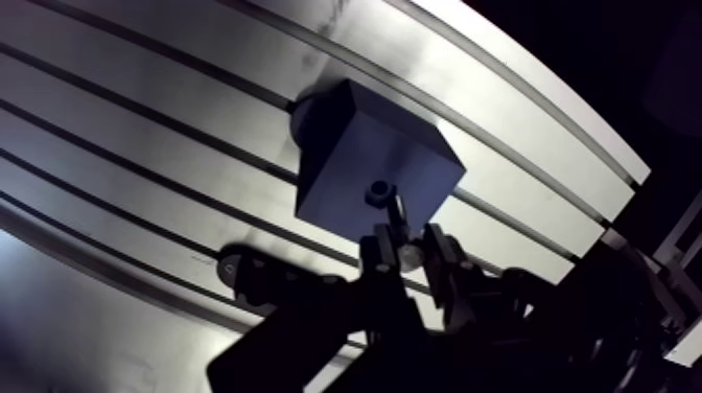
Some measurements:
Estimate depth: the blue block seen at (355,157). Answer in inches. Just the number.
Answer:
8.6
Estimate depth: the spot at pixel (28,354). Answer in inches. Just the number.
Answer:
16.2
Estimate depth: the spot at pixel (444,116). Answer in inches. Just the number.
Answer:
11.3
